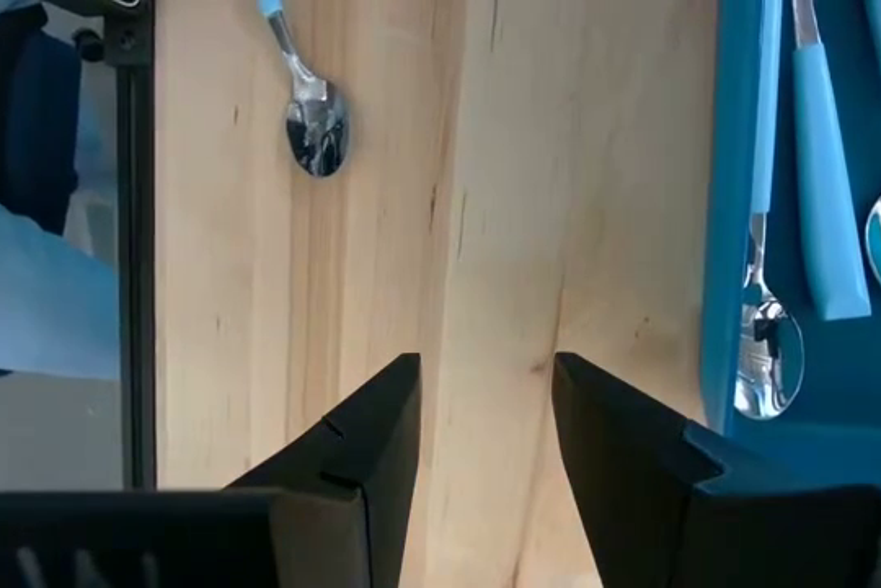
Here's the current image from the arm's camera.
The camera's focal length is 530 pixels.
- To drag the teal tray at (873, 427) away from the centre of the photo, which way should it be pulled, right or left?
- right
- From the camera's view, which side of the gripper is the teal handle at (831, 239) on, left or right?
- right
- If you swept your gaze across the photo from one side edge to the other, which edge, right or left, should you start from to reach the teal handle as late as possible?
- left
